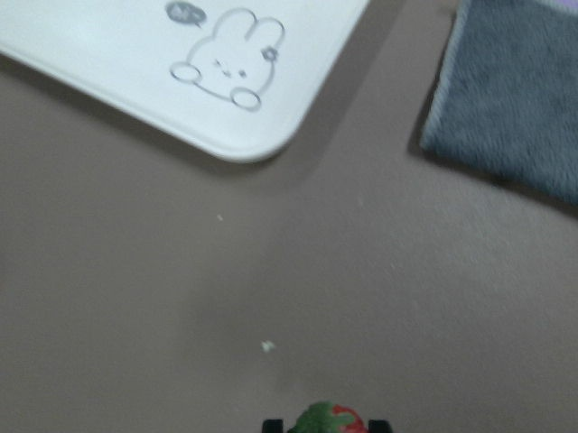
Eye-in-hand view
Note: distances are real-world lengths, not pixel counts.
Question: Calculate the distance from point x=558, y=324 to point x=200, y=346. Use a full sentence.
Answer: The Euclidean distance from point x=558, y=324 to point x=200, y=346 measures 17.1 cm.

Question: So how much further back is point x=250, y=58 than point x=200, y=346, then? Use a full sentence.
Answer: In this image, point x=250, y=58 is behind point x=200, y=346 by roughly 5.0 cm.

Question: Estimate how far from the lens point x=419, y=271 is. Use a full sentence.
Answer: From where the picture was taken, point x=419, y=271 is about 20.8 cm away.

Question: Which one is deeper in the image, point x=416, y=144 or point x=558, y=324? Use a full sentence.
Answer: Of point x=558, y=324 and point x=416, y=144, the more remote from the camera is point x=416, y=144.

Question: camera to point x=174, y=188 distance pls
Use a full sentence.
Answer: Relative to the camera, point x=174, y=188 sits at a depth of 23.0 cm.

